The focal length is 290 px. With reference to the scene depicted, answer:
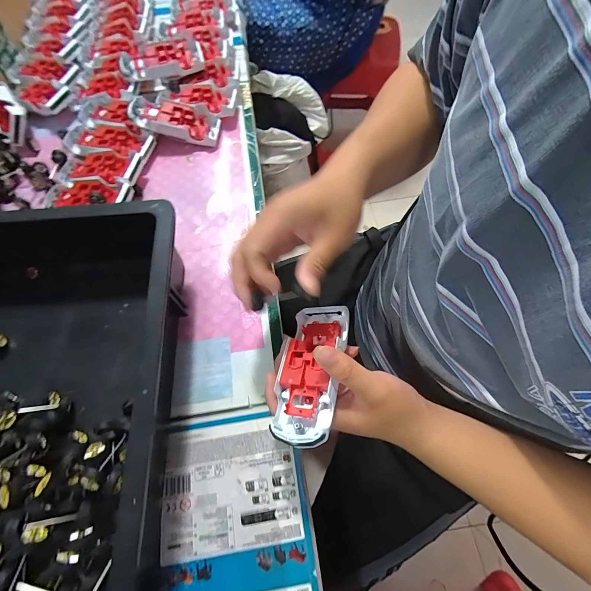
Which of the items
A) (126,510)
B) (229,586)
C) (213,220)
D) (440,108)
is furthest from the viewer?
(213,220)

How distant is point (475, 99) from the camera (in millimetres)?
218

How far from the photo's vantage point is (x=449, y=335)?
0.27m

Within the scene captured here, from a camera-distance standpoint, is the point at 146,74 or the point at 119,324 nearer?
the point at 119,324

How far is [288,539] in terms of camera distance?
0.27 meters

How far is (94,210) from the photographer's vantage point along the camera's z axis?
306mm

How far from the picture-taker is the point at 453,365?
0.928 ft

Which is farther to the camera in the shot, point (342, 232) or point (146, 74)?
point (146, 74)

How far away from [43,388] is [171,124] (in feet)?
1.28

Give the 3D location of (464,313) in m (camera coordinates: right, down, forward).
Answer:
(0.152, 0.016, 0.265)

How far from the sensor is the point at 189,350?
346 millimetres

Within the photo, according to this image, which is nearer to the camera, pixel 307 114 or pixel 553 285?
pixel 553 285

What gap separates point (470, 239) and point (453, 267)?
0.097ft

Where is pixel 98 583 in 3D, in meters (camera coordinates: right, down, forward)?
(-0.139, 0.203, 0.207)

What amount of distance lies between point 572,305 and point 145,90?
66.1 cm

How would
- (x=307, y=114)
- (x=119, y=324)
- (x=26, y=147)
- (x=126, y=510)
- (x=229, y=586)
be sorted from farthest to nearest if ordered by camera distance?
(x=307, y=114) > (x=26, y=147) > (x=119, y=324) > (x=229, y=586) > (x=126, y=510)

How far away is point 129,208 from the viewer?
30.8 centimetres

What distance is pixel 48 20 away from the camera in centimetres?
55.6

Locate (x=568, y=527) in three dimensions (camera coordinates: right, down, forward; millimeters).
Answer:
(224, 190, 240)

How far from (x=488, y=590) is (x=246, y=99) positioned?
1286 millimetres

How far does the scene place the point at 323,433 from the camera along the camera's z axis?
0.23 m

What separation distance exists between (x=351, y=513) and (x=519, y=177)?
0.48 metres

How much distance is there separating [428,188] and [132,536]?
38.0 cm
